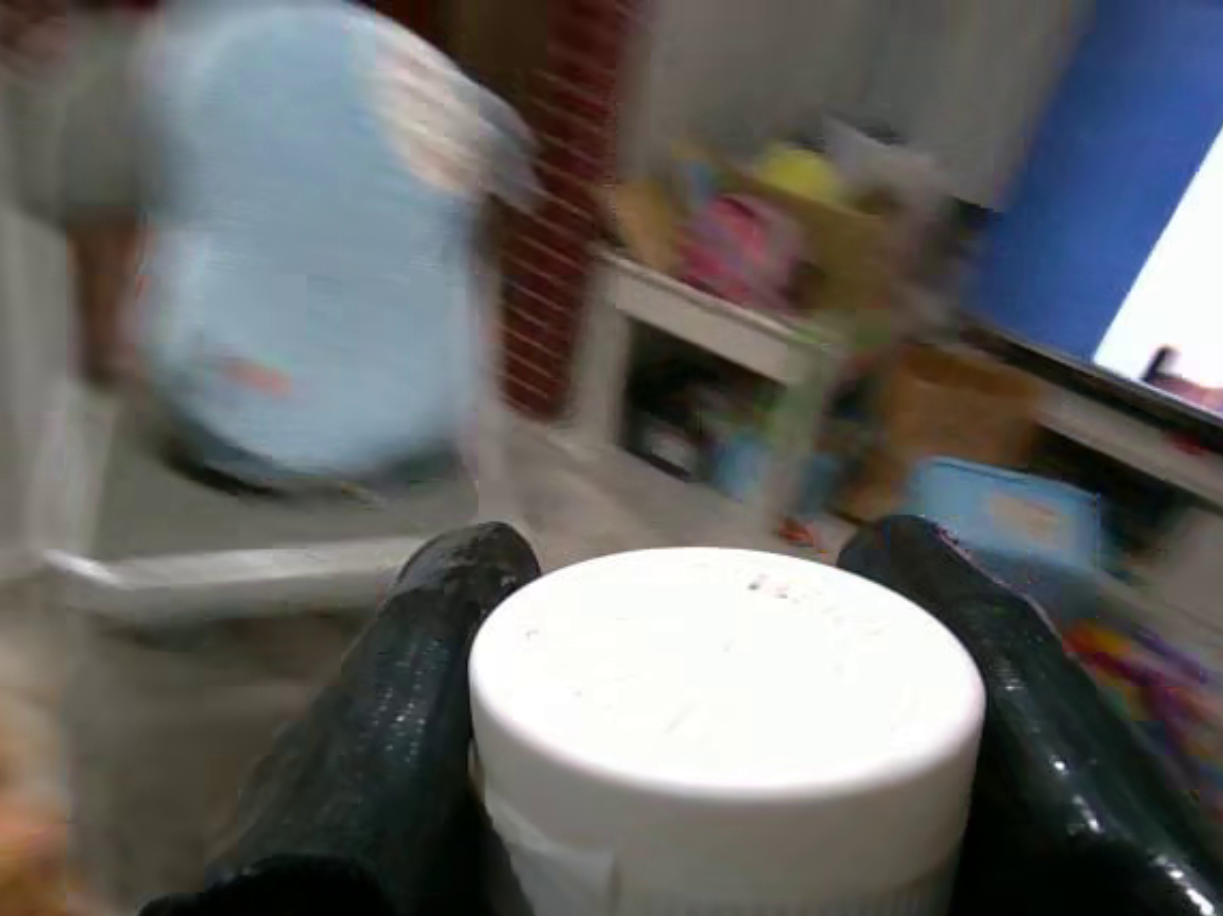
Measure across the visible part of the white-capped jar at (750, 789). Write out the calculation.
Physical size ≈ 3.3 cm
Opposite edges: (481, 789), (968, 789)
Size in pixels = 968 - 481 = 487 px
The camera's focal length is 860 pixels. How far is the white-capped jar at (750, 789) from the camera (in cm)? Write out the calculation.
Distance = focal length * physical size / size in pixels = 860 * 3.3 / 487 = 5.8 cm
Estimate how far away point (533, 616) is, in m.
0.069
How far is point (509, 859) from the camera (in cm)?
6.1
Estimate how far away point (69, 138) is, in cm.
83.2
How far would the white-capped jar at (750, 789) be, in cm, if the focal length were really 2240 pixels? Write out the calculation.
Distance = focal length * physical size / size in pixels = 2240 * 3.3 / 487 = 15.2 cm
